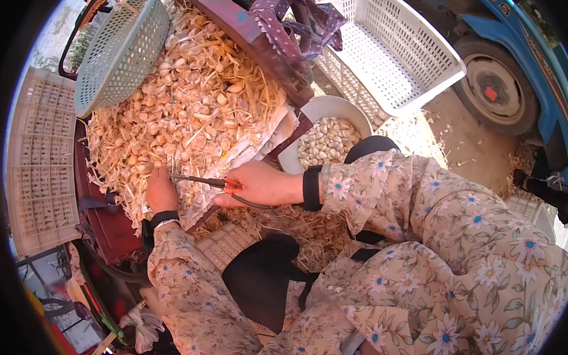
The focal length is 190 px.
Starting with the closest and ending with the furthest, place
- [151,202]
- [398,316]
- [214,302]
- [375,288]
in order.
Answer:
[398,316]
[375,288]
[214,302]
[151,202]

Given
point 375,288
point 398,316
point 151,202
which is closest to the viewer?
point 398,316

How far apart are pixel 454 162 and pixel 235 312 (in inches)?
37.23

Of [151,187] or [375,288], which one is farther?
[151,187]

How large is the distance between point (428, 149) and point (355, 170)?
0.64m

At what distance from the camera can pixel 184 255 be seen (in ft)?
0.89

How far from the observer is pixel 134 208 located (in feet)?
1.28

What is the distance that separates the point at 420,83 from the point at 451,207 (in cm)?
78.2

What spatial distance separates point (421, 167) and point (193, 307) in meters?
0.39

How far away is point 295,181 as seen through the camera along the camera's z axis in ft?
0.88

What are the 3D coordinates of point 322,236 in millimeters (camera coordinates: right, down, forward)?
(147, 228, 718)

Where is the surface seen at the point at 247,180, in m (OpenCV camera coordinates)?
(-0.054, 0.004, 0.279)

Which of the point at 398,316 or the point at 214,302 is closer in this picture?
the point at 398,316

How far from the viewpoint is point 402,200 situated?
0.21 meters

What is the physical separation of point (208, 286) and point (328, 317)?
189mm

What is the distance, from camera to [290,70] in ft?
0.67

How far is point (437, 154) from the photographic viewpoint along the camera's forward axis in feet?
2.05

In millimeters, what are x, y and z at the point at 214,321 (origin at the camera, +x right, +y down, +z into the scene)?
(-100, 195, 197)

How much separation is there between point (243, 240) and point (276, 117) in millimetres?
552

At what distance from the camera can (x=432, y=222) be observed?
15.3 cm

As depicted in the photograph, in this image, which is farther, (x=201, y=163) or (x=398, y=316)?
(x=201, y=163)

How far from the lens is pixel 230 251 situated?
617 mm

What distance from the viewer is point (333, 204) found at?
0.25 m
